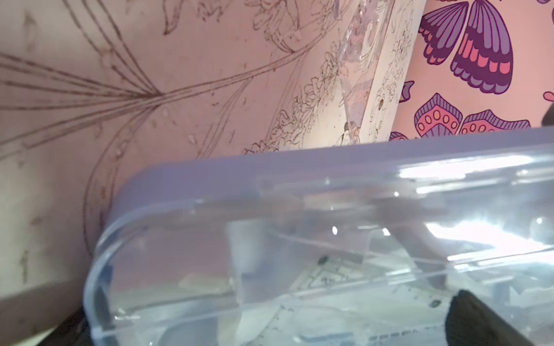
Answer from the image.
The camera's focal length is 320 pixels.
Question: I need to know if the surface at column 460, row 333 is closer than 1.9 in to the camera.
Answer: No

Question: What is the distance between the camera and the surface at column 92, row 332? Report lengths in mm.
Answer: Roughly 85 mm from the viewpoint.

